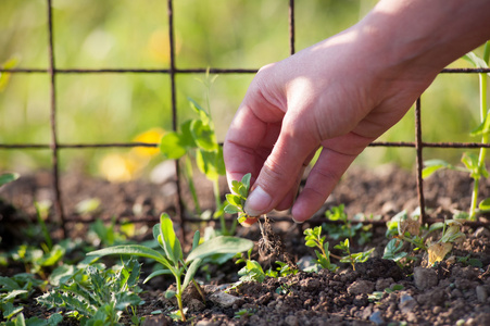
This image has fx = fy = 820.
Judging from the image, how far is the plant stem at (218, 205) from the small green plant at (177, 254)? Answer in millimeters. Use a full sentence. The real-world distance between the plant stem at (218, 205) and the small green plant at (177, 254) is approximately 132 millimeters.
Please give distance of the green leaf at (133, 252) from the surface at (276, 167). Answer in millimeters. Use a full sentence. The green leaf at (133, 252) and the surface at (276, 167) sit about 112 millimeters from each other.
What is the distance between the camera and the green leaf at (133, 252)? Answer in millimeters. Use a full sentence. The distance from the camera to the green leaf at (133, 252) is 549 millimeters.
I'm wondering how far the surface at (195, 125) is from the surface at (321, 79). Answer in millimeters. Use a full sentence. The segment joining the surface at (321, 79) and the surface at (195, 125) has a length of 162 millimeters.
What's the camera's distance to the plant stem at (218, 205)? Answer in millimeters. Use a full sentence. The distance from the camera to the plant stem at (218, 205) is 689 millimeters.
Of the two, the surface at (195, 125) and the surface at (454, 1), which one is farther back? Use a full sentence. Of the pair the surface at (195, 125) and the surface at (454, 1), the one farther out is the surface at (195, 125).
